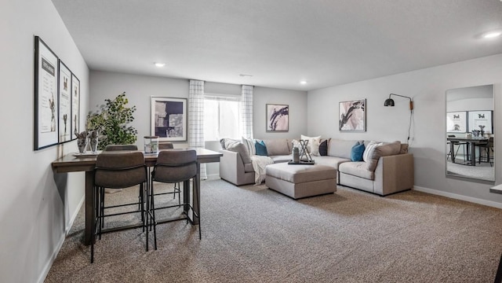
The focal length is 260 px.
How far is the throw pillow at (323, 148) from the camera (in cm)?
615.2
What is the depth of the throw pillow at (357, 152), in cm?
517.6
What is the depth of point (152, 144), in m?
2.96
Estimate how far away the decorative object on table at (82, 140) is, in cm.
275.2
